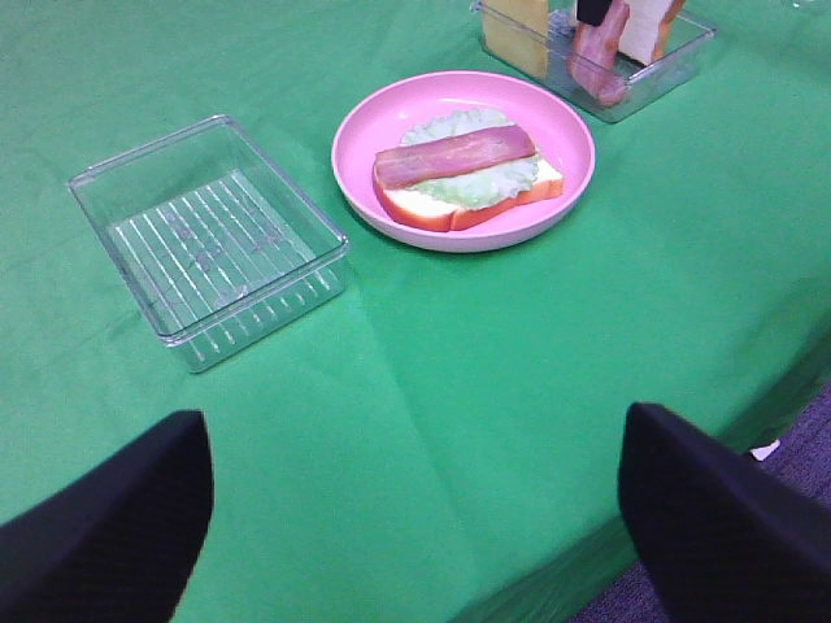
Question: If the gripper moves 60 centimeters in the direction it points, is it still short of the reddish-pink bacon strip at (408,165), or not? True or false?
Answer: false

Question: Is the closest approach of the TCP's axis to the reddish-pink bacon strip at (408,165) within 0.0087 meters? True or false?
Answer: false

